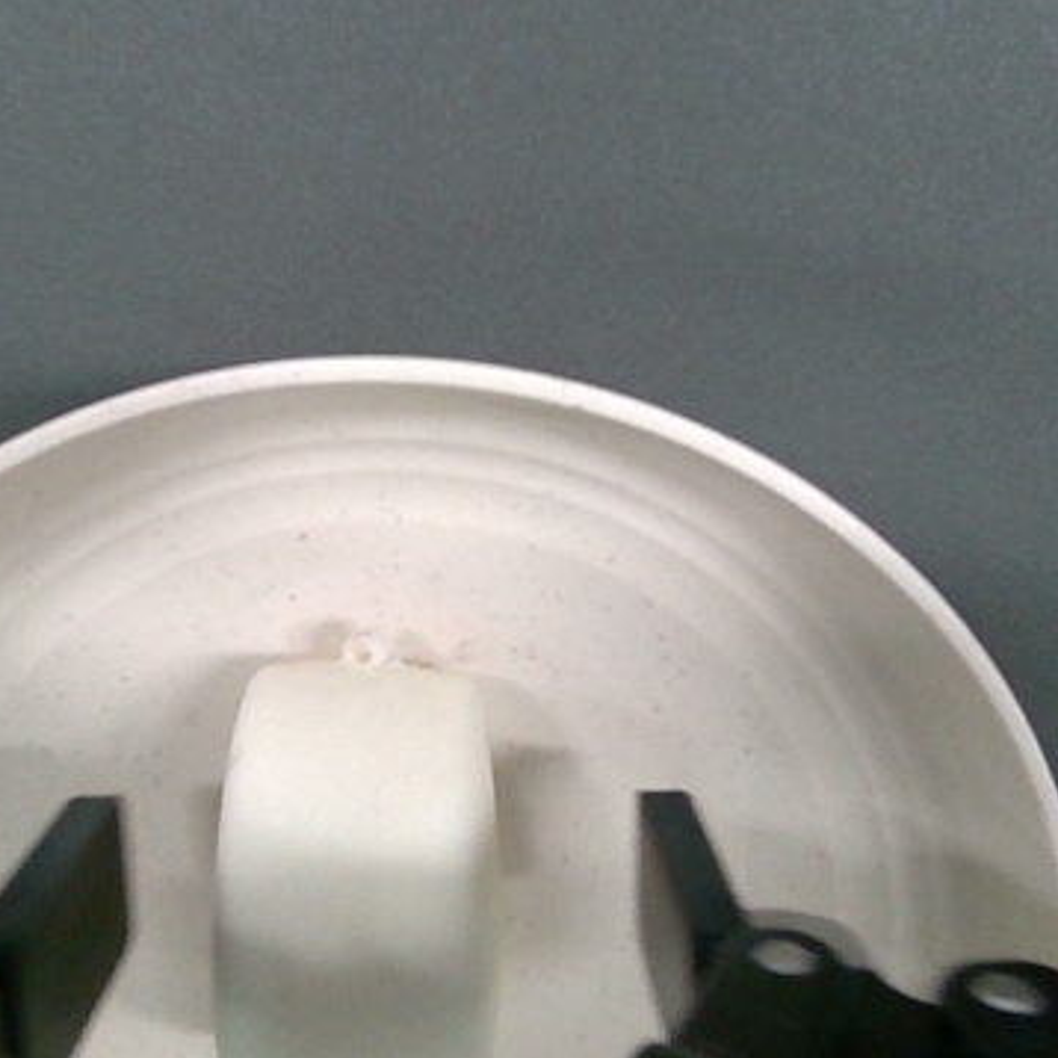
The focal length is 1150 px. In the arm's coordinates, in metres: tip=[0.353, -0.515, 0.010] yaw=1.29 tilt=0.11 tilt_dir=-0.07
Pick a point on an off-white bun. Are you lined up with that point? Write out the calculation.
Off-white bun: pixel (356, 920)
Going straight down, the gripper lands at: (383, 888)
Error right in the image ≈ -0.002 m
Error up in the image ≈ 0.008 m (measured in the arm's xy plane; from this camera angle, the point appears below the landing spot)
Image right, in the arm's axes = (cos(yaw), sin(yaw)) = (cos(1.29), sin(1.29)) = (0.277, 0.961)
Image up, in the arm's axes = (-sin(yaw), cos(yaw)) = (-0.961, 0.277)
Move = error right × image right + error up × image up = -0.002 × (0.277, 0.961) + 0.008 × (-0.961, 0.277) = (-0.008, 0.000) m
Goal = tip + move = (0.353, -0.515) + (-0.008, 0.000) = (0.345, -0.515) m
Distance to move = √((-0.008)² + 0.000²) = 0.008 m
Lined up (within 0.02 m)? 0.008 < 0.02, so yes
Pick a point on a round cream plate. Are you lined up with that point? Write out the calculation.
Round cream plate: pixel (388, 409)
Going straight down, the gripper lands at: (383, 888)
Error right in the image ≈ 0.003 m
Error up in the image ≈ 0.070 m
Image right, in the arm's axes = (cos(yaw), sin(yaw)) = (cos(1.29), sin(1.29)) = (0.277, 0.961)
Image up, in the arm's axes = (-sin(yaw), cos(yaw)) = (-0.961, 0.277)
Move = error right × image right + error up × image up = 0.003 × (0.277, 0.961) + 0.070 × (-0.961, 0.277) = (-0.066, 0.022) m
Goal = tip + move = (0.353, -0.515) + (-0.066, 0.022) = (0.287, -0.493) m
Distance to move = √((-0.066)² + 0.022²) = 0.070 m
Lined up (within 0.02 m)? 0.070 ≥ 0.02, so no
